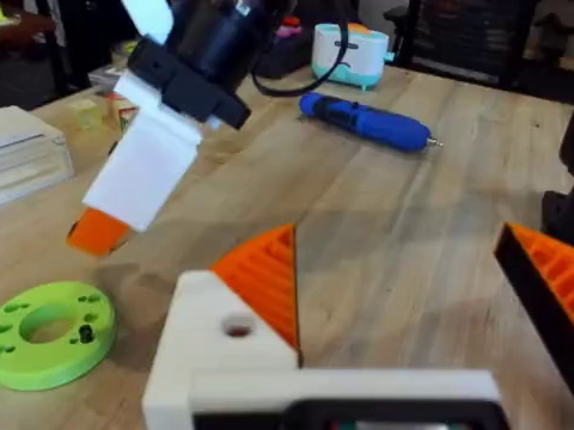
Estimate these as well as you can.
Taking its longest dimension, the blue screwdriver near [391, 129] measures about 22 centimetres.
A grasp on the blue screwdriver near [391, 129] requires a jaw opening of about 4 centimetres.
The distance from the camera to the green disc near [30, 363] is 29 centimetres.
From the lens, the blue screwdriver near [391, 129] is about 61 centimetres away.
